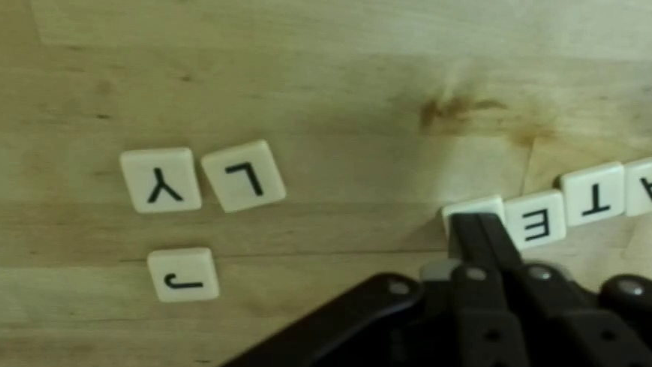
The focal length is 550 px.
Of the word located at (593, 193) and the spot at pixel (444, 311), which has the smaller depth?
The closer one is the spot at pixel (444, 311).
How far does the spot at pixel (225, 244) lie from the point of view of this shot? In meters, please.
It's roughly 0.175 m from the lens.
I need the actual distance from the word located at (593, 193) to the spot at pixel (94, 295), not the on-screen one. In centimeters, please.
Roughly 16.2 cm.
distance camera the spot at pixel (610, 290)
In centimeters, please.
Close to 11.5 cm.
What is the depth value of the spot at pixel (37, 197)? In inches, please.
Roughly 6.5 in.
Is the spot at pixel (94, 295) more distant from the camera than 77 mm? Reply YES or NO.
YES
